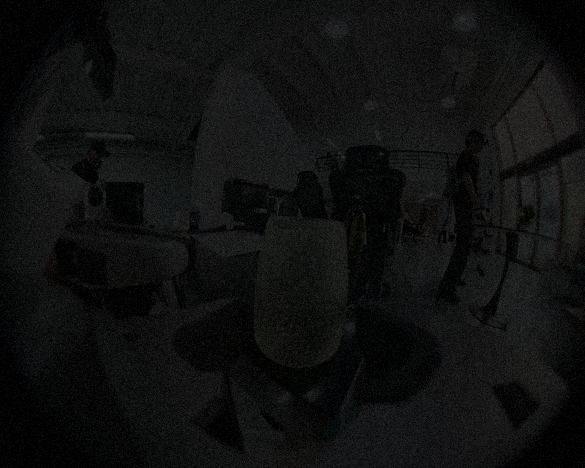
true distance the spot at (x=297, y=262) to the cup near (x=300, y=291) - 1.7 cm
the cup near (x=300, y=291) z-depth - 7.5 cm
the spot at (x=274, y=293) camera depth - 7.9 cm
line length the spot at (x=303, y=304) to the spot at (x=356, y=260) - 29.3 cm
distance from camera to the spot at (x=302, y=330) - 7.4 cm
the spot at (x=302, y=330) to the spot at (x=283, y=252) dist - 5.0 cm
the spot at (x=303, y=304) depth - 7.5 cm
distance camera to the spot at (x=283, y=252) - 7.8 cm
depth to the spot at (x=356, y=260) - 32.6 cm
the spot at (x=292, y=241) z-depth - 7.7 cm
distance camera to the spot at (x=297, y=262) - 7.6 cm
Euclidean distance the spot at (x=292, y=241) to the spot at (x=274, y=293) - 3.4 cm
